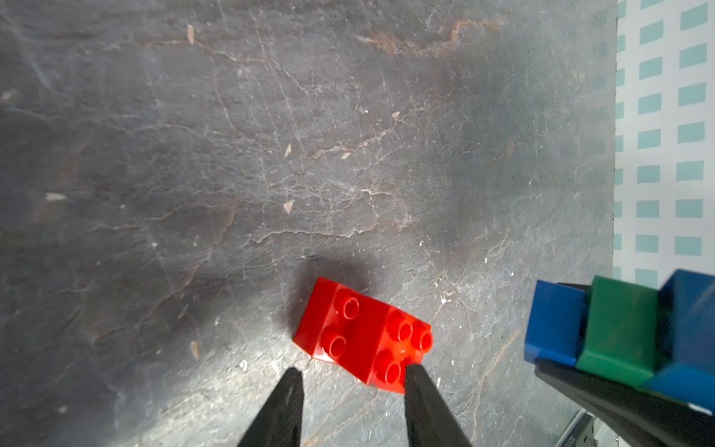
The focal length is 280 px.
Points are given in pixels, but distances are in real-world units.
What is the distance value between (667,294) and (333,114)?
159 millimetres

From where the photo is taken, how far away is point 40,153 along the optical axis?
83mm

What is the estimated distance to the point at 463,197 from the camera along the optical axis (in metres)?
0.226

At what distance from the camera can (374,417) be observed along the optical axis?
169 millimetres

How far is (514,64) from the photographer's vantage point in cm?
27.9

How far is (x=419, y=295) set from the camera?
194 millimetres

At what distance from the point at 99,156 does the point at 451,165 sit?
199 mm

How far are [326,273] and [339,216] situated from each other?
0.029 metres

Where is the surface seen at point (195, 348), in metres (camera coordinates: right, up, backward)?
(-0.064, -0.046, -0.110)

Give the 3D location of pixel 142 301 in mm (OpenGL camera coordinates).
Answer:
(-77, -26, -99)

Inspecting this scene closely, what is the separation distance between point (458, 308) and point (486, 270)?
4.8 centimetres

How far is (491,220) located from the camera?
0.254m

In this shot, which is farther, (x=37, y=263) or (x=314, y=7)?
(x=314, y=7)

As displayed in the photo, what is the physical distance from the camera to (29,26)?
8.1 cm

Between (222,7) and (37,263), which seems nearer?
(37,263)

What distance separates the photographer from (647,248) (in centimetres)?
54.1

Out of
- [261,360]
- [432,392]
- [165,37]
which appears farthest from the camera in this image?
[261,360]

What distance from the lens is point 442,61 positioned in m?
0.207

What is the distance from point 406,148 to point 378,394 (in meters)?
0.143

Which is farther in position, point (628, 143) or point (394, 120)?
point (628, 143)

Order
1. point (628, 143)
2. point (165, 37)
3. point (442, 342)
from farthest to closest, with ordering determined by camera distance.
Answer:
point (628, 143)
point (442, 342)
point (165, 37)

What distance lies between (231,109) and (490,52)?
0.234m

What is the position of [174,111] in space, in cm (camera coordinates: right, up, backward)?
(-6.9, 3.9, -10.4)
